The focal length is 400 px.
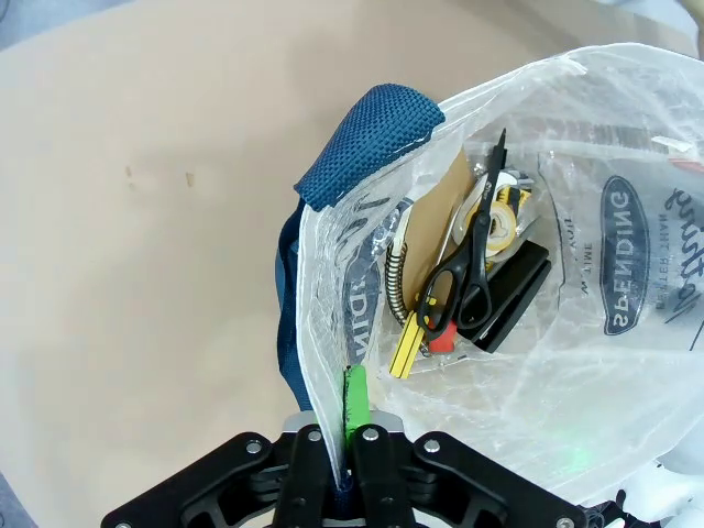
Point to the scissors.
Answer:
(462,286)

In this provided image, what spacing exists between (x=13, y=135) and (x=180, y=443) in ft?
1.243

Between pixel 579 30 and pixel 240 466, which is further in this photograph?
pixel 579 30

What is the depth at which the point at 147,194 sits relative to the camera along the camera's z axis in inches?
13.66

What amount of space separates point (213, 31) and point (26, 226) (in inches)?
10.85

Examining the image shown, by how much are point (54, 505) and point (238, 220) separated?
434 mm

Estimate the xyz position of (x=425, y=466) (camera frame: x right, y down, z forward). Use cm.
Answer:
(2.0, 4.8, 8.9)

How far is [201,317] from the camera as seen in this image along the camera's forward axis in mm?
373

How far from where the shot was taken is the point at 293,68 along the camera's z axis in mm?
364

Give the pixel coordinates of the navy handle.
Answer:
(369, 144)

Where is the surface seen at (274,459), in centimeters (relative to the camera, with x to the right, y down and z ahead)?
(-1.8, 4.7, 9.3)

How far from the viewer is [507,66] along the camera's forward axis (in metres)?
0.407

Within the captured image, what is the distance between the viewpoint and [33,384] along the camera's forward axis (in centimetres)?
33.0

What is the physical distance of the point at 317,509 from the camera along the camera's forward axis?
0.071 metres

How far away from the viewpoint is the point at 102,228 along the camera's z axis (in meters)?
0.339

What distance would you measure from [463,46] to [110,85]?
386mm

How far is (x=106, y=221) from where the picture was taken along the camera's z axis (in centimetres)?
33.9
